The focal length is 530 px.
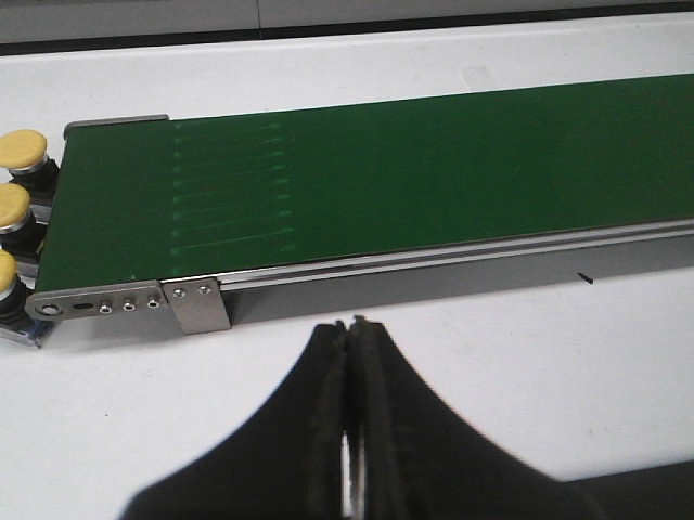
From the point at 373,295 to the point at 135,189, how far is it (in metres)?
0.191

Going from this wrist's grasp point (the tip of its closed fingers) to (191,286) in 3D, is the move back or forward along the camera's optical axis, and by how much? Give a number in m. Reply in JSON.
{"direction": "forward", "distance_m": 0.225}

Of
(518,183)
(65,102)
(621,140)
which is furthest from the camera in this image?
(65,102)

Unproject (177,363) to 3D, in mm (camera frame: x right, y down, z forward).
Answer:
(-120, 88, 378)

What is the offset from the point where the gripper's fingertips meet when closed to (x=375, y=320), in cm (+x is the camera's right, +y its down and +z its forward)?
(2.1, 2.9, 28.5)

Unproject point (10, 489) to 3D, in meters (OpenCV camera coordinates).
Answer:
(-0.206, 0.153, 0.328)

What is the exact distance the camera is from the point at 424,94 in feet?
1.836

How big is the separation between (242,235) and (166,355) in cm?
10.6

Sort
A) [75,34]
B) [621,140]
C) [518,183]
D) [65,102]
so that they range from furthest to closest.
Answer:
[75,34]
[65,102]
[621,140]
[518,183]

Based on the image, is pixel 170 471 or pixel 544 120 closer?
pixel 170 471

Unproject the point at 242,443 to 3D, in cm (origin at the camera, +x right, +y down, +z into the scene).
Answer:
(-1.3, 2.5, 6.6)

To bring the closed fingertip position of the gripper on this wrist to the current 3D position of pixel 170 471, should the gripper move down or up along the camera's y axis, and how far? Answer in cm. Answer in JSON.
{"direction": "down", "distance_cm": 11.3}

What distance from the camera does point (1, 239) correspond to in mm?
372

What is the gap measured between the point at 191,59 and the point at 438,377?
426mm

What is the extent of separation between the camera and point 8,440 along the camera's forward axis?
34.5 centimetres

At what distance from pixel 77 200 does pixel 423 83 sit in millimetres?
360

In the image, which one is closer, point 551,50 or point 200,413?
point 200,413

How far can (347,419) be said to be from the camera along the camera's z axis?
10.0cm

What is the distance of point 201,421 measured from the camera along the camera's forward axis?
355mm

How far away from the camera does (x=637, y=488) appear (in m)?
0.328

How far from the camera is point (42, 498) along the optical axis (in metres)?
0.325

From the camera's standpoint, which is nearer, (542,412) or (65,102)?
(542,412)

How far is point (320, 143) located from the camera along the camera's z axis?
413 millimetres

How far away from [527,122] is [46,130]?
1.433 feet

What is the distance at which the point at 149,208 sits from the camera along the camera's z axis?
37.0 centimetres

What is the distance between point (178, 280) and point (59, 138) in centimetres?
26.4

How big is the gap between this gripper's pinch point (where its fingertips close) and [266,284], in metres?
0.245
